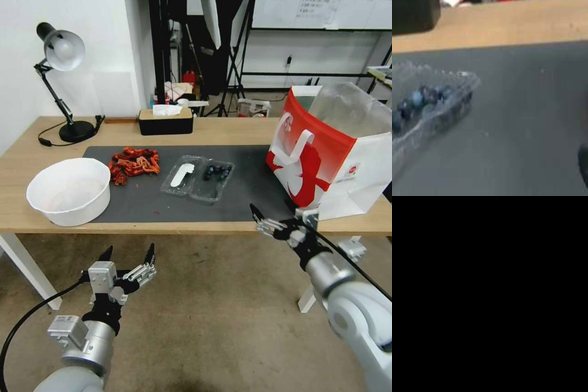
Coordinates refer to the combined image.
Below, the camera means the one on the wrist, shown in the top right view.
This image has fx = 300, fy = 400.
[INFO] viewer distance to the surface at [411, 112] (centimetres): 35.7
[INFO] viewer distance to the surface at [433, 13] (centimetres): 63.4
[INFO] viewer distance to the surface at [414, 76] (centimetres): 39.1
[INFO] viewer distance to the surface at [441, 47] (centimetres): 54.2
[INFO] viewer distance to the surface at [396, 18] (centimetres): 61.0
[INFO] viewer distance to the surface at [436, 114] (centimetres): 31.7
